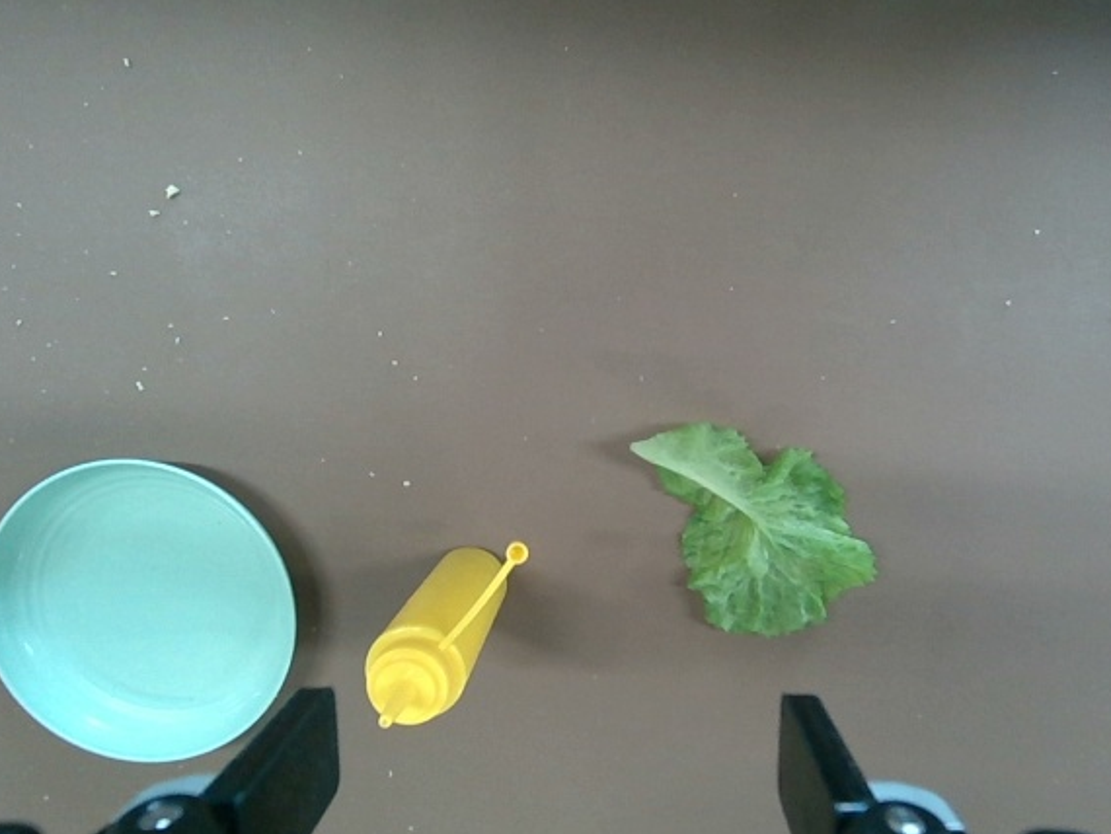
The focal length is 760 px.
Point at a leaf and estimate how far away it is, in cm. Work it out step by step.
Position in the image: (772, 550)
Endpoints: (720, 427), (805, 626)
Span in pixels = √((805 - 720)² + (626 - 427)²) = 216 px
Real span ≈ 14.1 cm
Distance = focal length · real span / span in pixels = 760 · 14.1 / 216 = 49.6 cm
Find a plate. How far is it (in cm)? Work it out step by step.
Position in the image: (139, 597)
Endpoints: (141, 460), (141, 760)
Span in pixels = 760 - 460 = 300 px
Real span ≈ 19.7 cm
Distance = focal length · real span / span in pixels = 760 · 19.7 / 300 = 49.9 cm
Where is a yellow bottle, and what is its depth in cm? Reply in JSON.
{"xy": [421, 661], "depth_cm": 34.3}
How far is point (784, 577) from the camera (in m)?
0.474
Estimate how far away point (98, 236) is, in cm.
46.2
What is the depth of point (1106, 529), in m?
0.486
